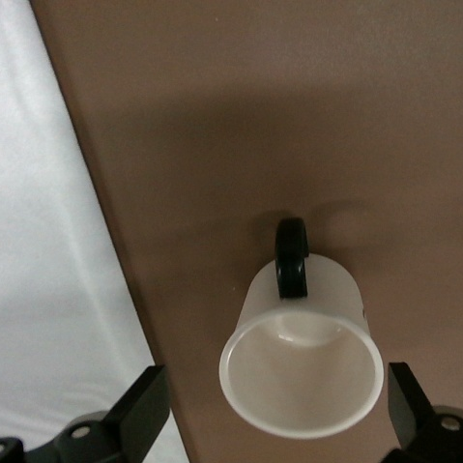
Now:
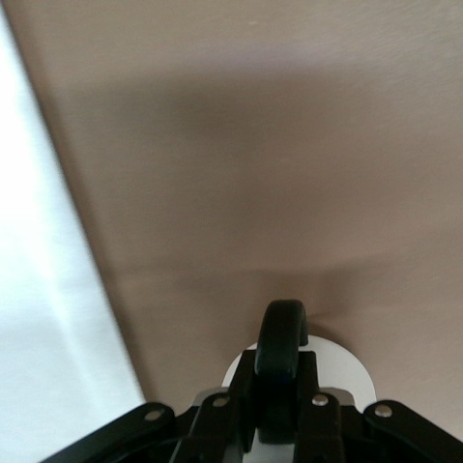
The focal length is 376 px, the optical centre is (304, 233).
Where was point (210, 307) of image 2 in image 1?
[201, 231]
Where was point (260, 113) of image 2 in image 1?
[234, 78]
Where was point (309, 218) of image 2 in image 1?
[273, 157]
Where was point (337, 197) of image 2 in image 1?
[293, 140]
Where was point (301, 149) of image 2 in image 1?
[264, 104]
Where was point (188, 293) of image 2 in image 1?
[185, 219]
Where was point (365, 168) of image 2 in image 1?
[311, 117]
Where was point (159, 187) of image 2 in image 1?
[163, 135]
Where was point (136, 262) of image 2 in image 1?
[146, 195]
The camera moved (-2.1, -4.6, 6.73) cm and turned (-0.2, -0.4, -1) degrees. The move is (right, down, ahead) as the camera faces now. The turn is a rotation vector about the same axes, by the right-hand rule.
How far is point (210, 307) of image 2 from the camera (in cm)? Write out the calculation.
Same point in image 1: (201, 231)
Lens distortion: small
Corrected for the turn = (201, 231) rotated by (0.2, 0.4, 1) degrees = (204, 228)
Parallax in y = 228 - 307 = -79 px
Pixels from centre = 228 - 233 = -5 px
Depth = (focal length * move down - pixels from centre * move ahead) / parallax = (376 * (-4.6) - (-5) * 6.73) / (-79) = (-1729.6 - (-33.65)) / (-79) = -1695.95 / (-79) = 21.5 cm
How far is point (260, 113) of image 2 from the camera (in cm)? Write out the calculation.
Same point in image 1: (234, 78)
Lens distortion: small
Corrected for the turn = (234, 78) rotated by (0.2, 0.4, 1) degrees = (239, 75)
Parallax in y = 75 - 113 = -38 px
Pixels from centre = 75 - 233 = -158 px
Depth = (focal length * move down - pixels from centre * move ahead) / parallax = (376 * (-4.6) - (-158) * 6.73) / (-38) = (-1729.6 - (-1063.34)) / (-38) = -666.26 / (-38) = 17.5 cm
